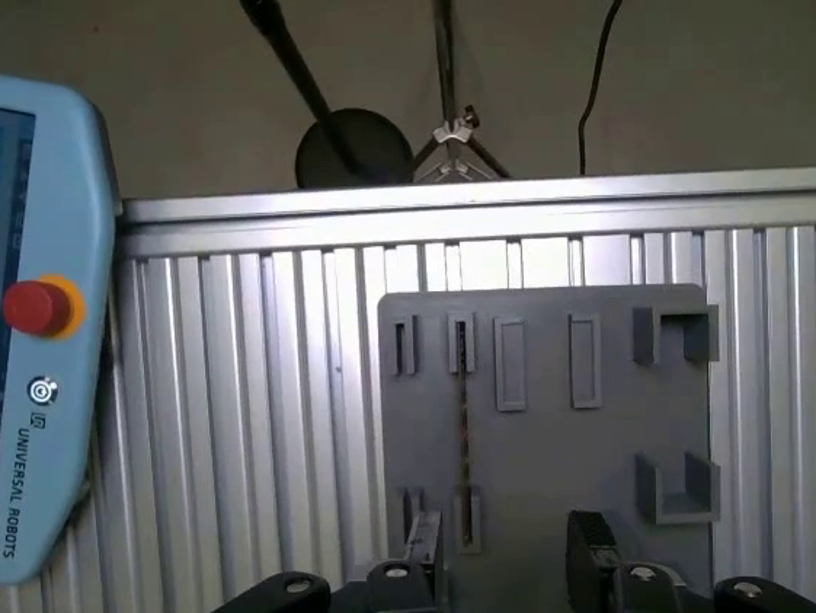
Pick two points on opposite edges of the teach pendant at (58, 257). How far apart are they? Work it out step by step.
Actual size ~ 26.1 cm
Edge pixels: (58, 86), (58, 536)
Size in pixels = 536 - 86 = 450 px
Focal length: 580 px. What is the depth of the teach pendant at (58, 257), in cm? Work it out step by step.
Depth = focal length * actual size / size in pixels = 580 * 26.1 / 450 = 33.6 cm
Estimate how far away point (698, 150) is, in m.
1.15
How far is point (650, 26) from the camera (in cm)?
113.4
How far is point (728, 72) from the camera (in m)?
1.14
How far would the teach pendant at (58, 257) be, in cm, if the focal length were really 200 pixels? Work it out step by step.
Depth = focal length * actual size / size in pixels = 200 * 26.1 / 450 = 11.6 cm
